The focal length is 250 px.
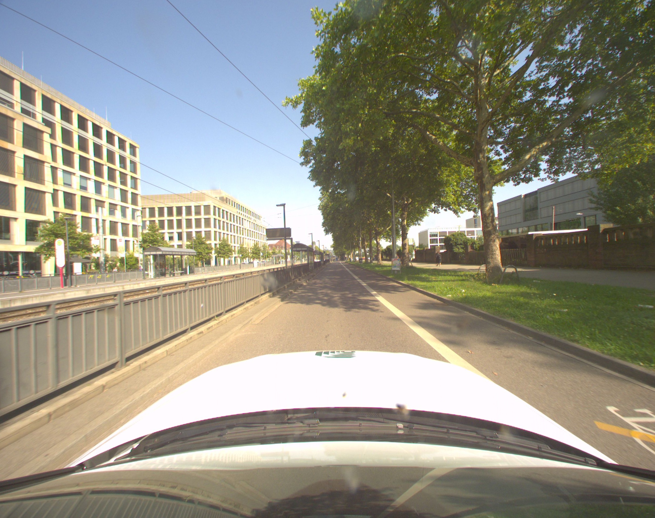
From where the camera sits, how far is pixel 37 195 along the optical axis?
2958 cm

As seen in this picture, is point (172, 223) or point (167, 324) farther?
point (172, 223)

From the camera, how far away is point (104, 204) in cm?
4965

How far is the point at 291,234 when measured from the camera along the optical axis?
54.7ft

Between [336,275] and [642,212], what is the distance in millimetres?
28407

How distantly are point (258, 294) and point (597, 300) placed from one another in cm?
964

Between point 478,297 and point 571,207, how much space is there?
64.6m

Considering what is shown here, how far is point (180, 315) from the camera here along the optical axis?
433 centimetres

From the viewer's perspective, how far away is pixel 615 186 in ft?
73.8

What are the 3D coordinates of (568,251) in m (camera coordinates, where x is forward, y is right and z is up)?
(16.24, 15.67, 0.42)

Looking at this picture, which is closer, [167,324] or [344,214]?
[167,324]

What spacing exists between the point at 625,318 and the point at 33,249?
4745cm

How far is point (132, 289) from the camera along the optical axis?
16.2m

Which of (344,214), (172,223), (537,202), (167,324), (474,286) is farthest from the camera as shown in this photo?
(172,223)

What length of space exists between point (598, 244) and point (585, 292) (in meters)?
10.8

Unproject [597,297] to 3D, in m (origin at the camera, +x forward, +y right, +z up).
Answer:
(6.54, 7.08, -1.04)

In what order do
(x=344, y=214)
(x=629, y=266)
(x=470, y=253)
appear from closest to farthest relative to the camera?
(x=629, y=266)
(x=470, y=253)
(x=344, y=214)

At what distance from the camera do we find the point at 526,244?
21343 millimetres

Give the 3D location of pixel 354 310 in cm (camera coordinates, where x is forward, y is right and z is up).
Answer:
(696, 64, -149)

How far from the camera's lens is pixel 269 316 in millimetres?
6674

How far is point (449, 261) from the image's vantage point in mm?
33178

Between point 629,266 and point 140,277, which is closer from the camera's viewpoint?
point 629,266

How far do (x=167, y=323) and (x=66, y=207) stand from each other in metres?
59.7
